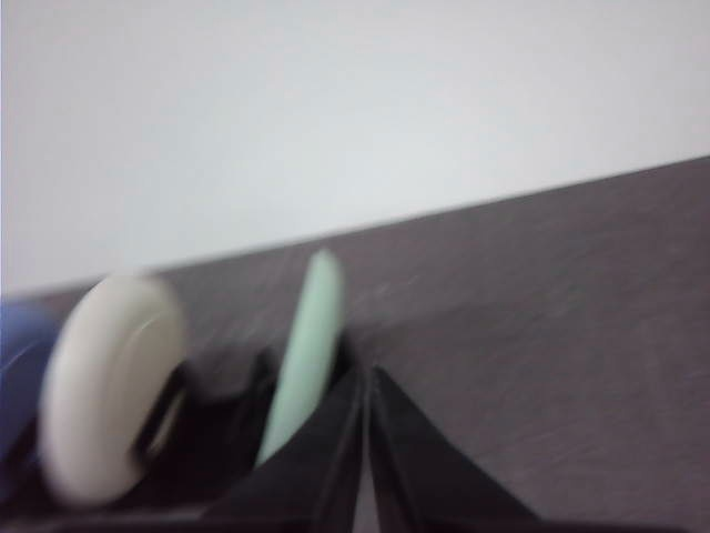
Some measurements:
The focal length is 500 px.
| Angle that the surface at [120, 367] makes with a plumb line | 16° |
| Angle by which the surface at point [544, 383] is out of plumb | 90° |
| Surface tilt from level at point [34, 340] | 73° |
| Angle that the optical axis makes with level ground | 29° |
